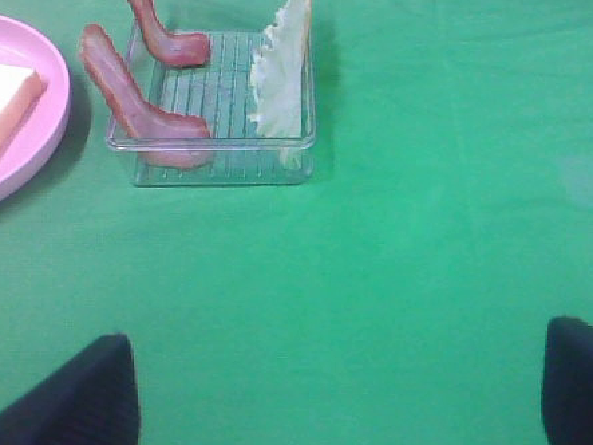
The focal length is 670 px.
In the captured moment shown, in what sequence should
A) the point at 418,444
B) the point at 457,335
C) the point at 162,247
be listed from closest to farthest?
the point at 418,444 < the point at 457,335 < the point at 162,247

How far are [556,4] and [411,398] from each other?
1.333 ft

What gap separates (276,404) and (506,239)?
185 mm

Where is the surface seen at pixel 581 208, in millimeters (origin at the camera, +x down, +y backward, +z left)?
(-10, -450, -195)

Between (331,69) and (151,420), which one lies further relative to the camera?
(331,69)

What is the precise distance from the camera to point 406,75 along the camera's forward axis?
0.533 metres

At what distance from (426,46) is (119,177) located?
274mm

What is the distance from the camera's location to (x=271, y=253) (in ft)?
1.404

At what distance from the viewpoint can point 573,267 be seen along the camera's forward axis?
0.422 meters

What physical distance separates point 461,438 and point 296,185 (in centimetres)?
19.6

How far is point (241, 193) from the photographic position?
458 millimetres

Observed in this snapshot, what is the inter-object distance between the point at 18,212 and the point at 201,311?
145 millimetres

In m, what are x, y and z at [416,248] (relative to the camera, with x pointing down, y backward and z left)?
(0.017, -0.430, -0.078)

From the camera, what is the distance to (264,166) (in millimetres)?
454

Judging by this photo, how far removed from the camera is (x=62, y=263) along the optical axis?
1.392ft

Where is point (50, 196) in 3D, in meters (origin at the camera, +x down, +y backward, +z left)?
(-0.018, -0.456, 0.163)

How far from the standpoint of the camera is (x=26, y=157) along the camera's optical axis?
1.460 feet

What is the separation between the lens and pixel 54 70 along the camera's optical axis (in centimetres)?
50.3

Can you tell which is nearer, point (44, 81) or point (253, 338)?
point (253, 338)

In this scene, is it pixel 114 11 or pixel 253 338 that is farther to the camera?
pixel 114 11

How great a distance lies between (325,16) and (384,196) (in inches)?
8.11

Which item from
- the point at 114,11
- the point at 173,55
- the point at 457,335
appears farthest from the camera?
the point at 114,11

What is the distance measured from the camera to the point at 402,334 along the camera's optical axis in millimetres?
393
